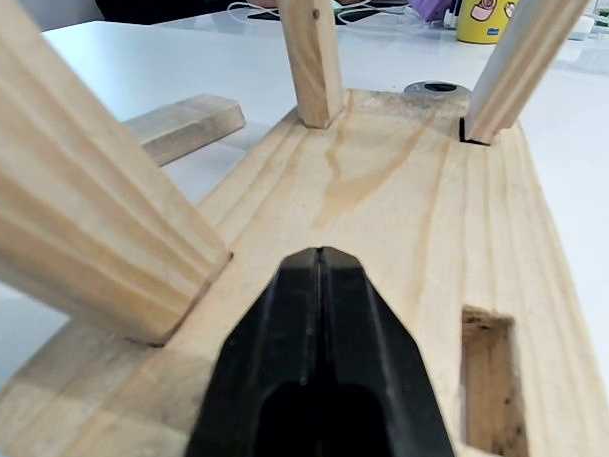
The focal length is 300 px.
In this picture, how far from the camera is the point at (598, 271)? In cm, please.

11.1

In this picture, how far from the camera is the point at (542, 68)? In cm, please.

14.0

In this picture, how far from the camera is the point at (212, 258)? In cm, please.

10.1

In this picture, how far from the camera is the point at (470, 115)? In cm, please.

17.3

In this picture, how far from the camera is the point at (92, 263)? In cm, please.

6.9

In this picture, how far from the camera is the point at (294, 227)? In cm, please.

12.2

